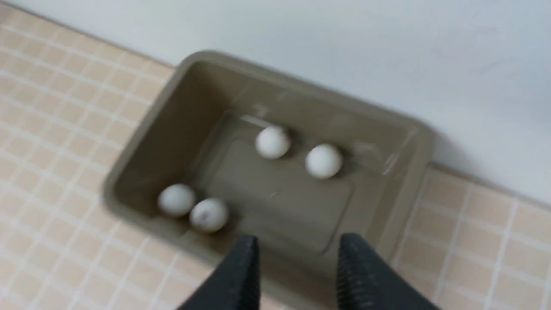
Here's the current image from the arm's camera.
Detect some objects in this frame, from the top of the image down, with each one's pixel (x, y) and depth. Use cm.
1. brown plastic bin: [200, 132]; 49.0 cm
2. white ball: [273, 142]; 46.2 cm
3. white ball: [324, 161]; 44.3 cm
4. white ball: [177, 200]; 45.5 cm
5. white ball: [210, 215]; 44.3 cm

